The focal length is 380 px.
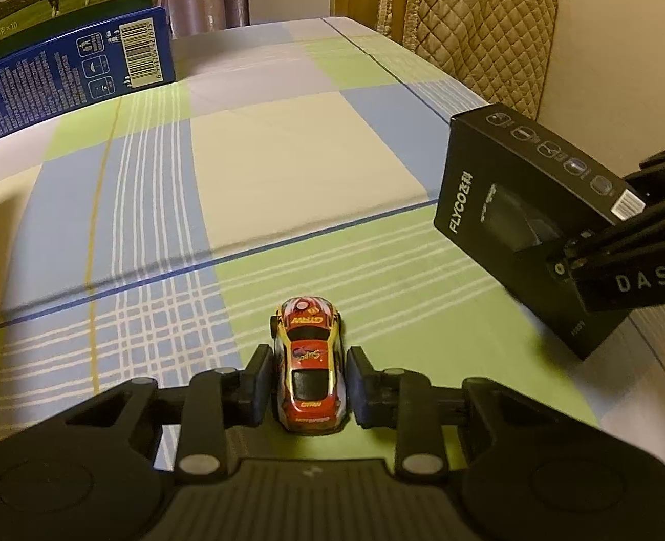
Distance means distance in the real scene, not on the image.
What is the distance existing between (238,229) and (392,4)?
535 millimetres

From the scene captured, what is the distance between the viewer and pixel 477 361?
0.572 feet

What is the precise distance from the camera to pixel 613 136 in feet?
1.940

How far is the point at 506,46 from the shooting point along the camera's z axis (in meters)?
0.607

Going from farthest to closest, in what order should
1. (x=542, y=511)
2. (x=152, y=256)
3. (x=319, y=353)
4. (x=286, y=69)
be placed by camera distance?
1. (x=286, y=69)
2. (x=152, y=256)
3. (x=319, y=353)
4. (x=542, y=511)

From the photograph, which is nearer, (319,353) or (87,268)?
(319,353)

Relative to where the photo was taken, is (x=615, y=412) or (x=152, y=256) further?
(x=152, y=256)

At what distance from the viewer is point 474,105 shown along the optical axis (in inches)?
13.72

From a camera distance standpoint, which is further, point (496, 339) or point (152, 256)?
point (152, 256)

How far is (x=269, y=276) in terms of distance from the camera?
201 millimetres

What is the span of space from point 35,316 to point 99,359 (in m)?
0.059

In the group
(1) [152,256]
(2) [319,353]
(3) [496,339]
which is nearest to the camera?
(2) [319,353]

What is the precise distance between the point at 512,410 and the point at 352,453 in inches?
3.22

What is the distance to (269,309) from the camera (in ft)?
0.617

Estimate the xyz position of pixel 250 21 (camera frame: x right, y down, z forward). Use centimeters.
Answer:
(-28.7, -89.8, 114.2)

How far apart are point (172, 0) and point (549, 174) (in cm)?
137.5

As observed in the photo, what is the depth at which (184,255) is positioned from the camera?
206 mm

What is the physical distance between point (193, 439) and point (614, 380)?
0.695 feet

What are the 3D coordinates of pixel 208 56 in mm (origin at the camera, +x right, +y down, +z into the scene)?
(-153, -269, 406)

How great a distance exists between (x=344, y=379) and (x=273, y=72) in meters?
0.345

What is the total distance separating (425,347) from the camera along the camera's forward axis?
0.179 metres

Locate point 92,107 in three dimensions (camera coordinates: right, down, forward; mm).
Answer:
(-256, -174, 323)

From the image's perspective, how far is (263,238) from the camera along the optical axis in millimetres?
218
